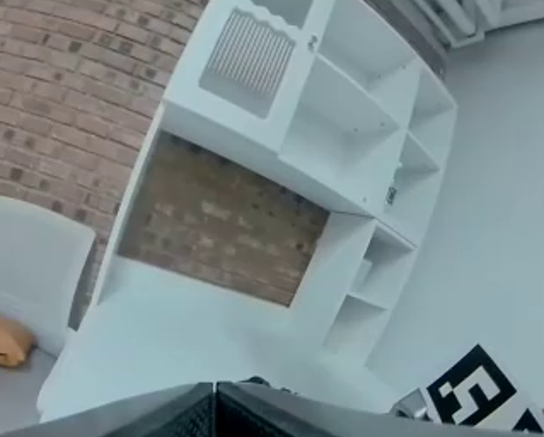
(1) Check whether the distance from the camera to the spot at 278,372 exceeds 46 inches.
Solution: No.
(2) Is the distance from the camera to the spot at 270,222 greater than the distance to the spot at 140,366?
Solution: Yes.
(3) Is the spot at 367,75 more remote from the camera than the spot at 7,186?
Solution: Yes.
(4) Camera-to-spot at 190,188 range, in inches? Tell me briefly.
Solution: Around 33.5 inches.
(5) Tell me the distance between the camera and the spot at 94,159. Use inches. Tell me briefly.
Solution: Somewhere near 27.5 inches.
(6) How much is the distance from the spot at 94,159 to the spot at 367,75, in inches? Answer in a sentence.
Solution: I get 43.6 inches.
(7) What's the straight distance from the spot at 270,222 over to the spot at 190,188, in inches? Tell me briefly.
Solution: Around 13.2 inches.
